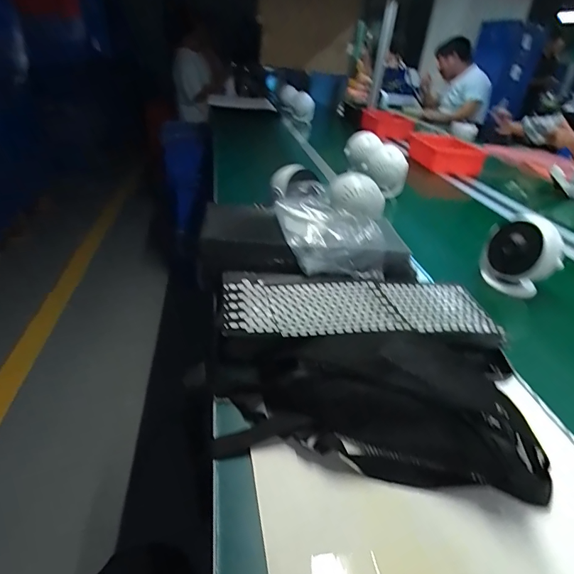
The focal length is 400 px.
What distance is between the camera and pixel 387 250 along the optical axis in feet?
1.989

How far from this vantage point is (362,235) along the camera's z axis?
61.0 cm

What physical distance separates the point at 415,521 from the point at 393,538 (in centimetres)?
2.5

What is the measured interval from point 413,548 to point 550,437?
21.3cm

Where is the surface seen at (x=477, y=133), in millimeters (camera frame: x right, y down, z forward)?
(924, -745, 1924)

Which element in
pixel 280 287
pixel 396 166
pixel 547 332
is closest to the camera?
pixel 280 287

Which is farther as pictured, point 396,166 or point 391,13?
point 391,13

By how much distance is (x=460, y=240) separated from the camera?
140.4 cm

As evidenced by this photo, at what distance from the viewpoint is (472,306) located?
57.7 cm

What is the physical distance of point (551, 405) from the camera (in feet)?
2.902

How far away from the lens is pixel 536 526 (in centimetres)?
34.7

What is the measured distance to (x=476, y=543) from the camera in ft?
1.067

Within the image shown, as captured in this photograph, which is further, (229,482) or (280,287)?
(280,287)

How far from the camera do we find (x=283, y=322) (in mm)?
494

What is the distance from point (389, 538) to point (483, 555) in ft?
0.242

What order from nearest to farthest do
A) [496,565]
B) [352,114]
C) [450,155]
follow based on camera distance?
[496,565]
[450,155]
[352,114]

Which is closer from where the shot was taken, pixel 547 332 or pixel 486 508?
pixel 486 508

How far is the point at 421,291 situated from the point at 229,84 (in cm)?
216.3

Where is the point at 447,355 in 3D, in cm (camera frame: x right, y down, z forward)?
(18.2, 7.8, 45.0)

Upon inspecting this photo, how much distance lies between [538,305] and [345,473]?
28.36 inches

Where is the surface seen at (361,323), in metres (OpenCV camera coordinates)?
(0.095, 0.047, 0.508)

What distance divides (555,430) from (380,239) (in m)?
0.324

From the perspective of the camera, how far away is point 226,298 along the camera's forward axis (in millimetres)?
532
